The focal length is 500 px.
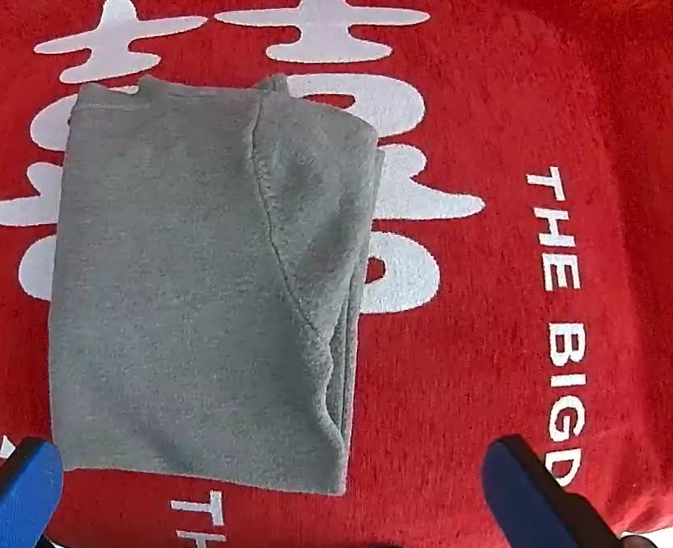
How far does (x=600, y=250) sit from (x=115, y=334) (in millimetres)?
367

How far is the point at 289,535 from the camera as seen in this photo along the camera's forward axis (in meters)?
0.328

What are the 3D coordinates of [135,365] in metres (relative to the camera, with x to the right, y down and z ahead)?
(-0.123, 0.056, 0.288)

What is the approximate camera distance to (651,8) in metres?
0.378

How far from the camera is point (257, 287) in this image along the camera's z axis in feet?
0.963

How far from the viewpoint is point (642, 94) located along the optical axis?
400mm

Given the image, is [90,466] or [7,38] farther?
[7,38]

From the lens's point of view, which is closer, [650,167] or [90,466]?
[90,466]

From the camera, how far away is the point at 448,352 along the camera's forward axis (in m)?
0.340

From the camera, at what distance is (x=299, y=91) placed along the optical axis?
380 mm

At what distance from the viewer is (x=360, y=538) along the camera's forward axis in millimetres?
318

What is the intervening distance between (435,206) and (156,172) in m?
0.198

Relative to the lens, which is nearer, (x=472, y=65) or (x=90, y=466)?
(x=90, y=466)

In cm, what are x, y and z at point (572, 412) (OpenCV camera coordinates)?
(17.9, 10.0, 33.4)

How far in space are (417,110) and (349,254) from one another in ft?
0.508

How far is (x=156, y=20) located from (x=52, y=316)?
29.2cm

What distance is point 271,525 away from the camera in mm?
327

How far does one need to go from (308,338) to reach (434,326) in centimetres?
10.2

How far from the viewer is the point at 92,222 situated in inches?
11.89

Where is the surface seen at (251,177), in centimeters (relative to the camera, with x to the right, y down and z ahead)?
(-5.2, -6.0, 30.3)

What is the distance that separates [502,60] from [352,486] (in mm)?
371
